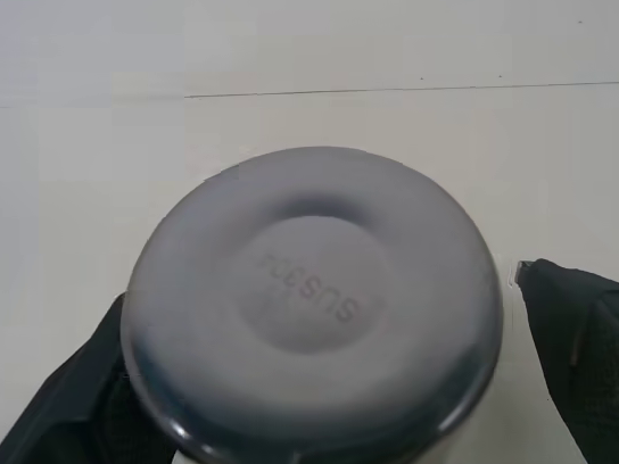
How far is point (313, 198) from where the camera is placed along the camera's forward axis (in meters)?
0.067

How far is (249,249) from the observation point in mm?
64

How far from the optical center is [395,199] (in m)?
0.066

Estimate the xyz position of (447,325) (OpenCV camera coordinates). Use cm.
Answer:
(1.8, 1.2, 5.7)

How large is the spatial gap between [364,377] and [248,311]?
0.017 m

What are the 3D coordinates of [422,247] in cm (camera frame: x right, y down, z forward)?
(1.6, 0.2, 6.2)

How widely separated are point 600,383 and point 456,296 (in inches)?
1.13

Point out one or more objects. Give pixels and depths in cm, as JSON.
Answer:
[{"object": "cup", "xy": [314, 315], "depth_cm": 5.9}]

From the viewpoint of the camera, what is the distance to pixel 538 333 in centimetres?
8.0

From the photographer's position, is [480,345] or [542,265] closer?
[480,345]

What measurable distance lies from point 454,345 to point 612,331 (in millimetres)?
25

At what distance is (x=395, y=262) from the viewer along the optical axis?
0.201 feet

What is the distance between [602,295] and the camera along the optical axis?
0.066 metres

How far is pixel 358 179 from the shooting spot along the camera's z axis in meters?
0.069

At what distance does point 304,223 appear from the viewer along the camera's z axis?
6.5cm

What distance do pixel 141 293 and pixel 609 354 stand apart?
68 mm
